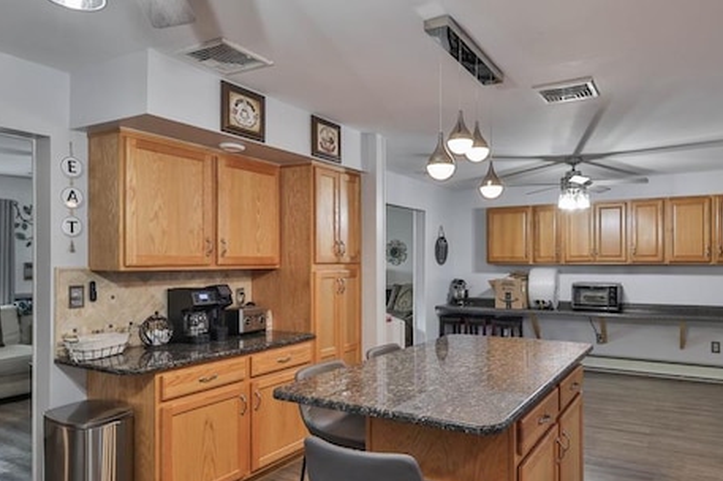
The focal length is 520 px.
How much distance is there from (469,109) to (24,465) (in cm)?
389

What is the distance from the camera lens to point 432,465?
1935mm

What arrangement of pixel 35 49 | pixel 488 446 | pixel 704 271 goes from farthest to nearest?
pixel 704 271
pixel 35 49
pixel 488 446

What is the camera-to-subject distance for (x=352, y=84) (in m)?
3.11

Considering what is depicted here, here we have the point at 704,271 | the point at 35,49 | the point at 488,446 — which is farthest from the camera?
the point at 704,271

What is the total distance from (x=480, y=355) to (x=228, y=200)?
195cm

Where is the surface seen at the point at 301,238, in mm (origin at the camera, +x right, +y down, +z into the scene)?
(-438, -16, 3890)

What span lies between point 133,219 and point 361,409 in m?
1.83

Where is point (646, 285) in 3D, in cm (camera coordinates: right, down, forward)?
(344, 55, 605)

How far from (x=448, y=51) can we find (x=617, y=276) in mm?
4837

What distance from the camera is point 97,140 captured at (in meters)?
3.05

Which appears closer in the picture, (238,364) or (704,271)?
(238,364)

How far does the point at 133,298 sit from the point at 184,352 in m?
0.56

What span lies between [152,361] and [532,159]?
3654mm

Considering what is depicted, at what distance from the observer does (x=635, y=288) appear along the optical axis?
6118 mm

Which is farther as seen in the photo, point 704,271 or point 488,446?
point 704,271

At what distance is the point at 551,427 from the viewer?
7.20 feet

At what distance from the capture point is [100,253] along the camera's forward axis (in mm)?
2995

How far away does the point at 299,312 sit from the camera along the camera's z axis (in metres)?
3.89

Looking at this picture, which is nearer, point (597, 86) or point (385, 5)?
point (385, 5)

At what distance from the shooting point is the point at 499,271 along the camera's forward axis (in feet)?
23.0

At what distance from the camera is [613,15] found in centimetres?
216

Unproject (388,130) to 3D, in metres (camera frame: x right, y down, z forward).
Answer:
(0.22, -0.88, 4.16)
